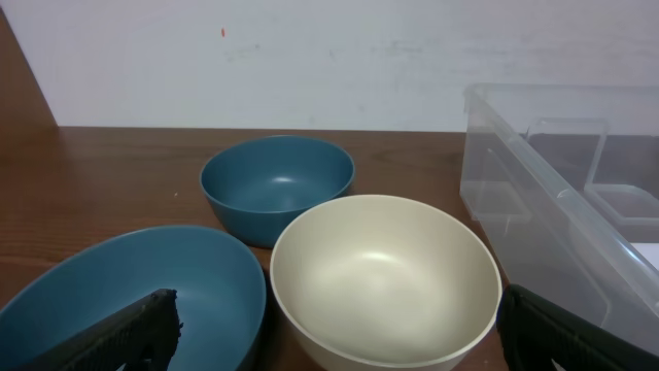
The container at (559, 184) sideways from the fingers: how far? 15cm to the right
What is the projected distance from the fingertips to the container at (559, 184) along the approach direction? 12cm
